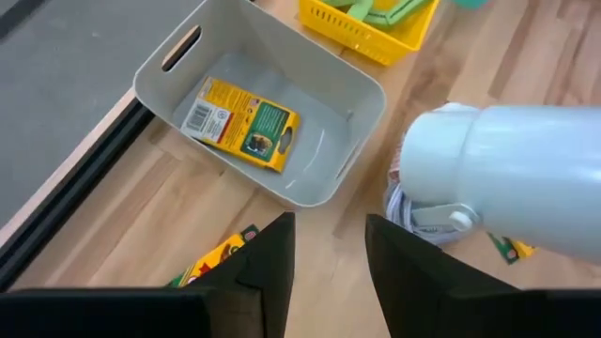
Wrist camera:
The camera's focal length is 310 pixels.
[request] From the camera, how far is the grey bin at pixel (357, 92) in millimetres? Answer in a sentence.
[reply] The grey bin at pixel (357, 92) lies at roughly 305 mm from the camera.
[request] Distance and direction, both horizontal and vertical, from the gripper's aim to the grey bin at pixel (357, 92) in millimetres? Answer in a sentence.
[reply] The horizontal and vertical correction to target the grey bin at pixel (357, 92) is 43 mm to the right and 26 mm up.
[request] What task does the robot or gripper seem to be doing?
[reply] It seems to be picking up packaged items and putting them in a container.
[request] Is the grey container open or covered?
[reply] open at the top
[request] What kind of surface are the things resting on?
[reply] a light wood-look surface
